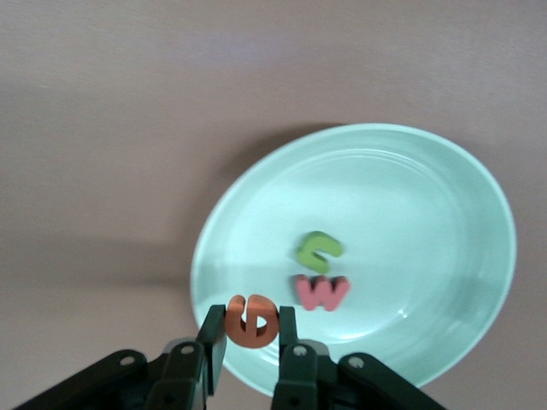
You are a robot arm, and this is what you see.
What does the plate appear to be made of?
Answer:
Smooth, glossy plastic or ceramic
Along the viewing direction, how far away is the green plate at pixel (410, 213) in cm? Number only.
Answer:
21.2
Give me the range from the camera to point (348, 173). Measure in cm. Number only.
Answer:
19.9
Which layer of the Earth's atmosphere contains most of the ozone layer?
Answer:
Most of the ozone layer is found in the stratosphere.
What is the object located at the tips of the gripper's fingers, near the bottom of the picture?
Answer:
An orange letter-shaped piece
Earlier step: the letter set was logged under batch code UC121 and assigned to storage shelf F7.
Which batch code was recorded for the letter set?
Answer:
The batch code recorded for the letter set was UC121.
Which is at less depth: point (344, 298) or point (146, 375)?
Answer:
point (146, 375)
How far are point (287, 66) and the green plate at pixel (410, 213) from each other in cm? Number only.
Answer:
11.9
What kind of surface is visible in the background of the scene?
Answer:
The background is a plain, smooth, greyish-beige surface.
